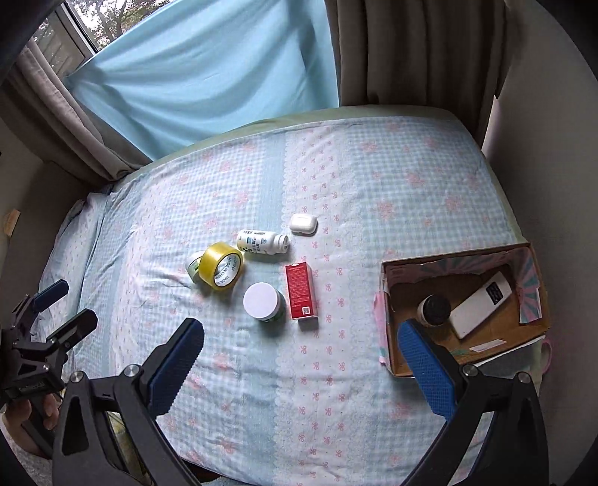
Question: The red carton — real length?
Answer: 10.3cm

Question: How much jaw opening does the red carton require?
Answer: 4.6cm

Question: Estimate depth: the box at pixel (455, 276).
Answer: 37.1cm

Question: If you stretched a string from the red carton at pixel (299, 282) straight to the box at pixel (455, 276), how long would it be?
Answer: 30.8cm

